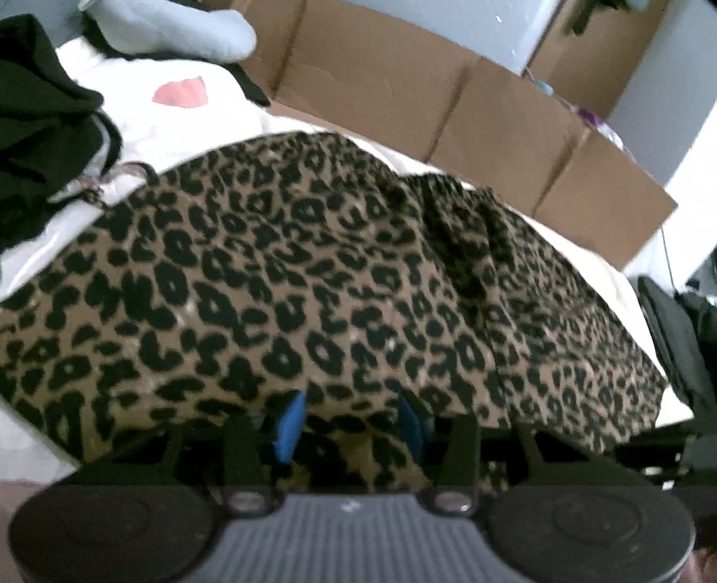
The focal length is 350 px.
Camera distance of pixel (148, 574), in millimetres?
About 31 millimetres from the camera.
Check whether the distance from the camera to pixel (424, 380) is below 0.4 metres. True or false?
True
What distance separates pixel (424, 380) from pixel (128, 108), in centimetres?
approx 37.0 centimetres
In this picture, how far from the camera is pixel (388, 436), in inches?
Maybe 6.9 inches.
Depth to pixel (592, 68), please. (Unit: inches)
About 22.7 inches.
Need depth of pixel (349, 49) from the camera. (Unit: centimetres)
Somewhere near 46.9 centimetres.
